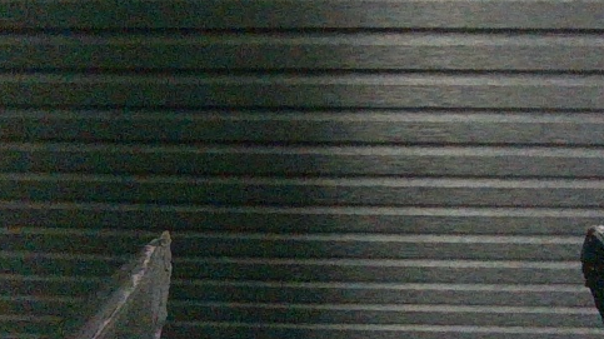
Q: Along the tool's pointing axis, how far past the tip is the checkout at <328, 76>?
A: about 7.1 inches
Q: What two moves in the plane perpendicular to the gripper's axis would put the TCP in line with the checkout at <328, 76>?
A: 0.4 inches left, 1.6 inches down
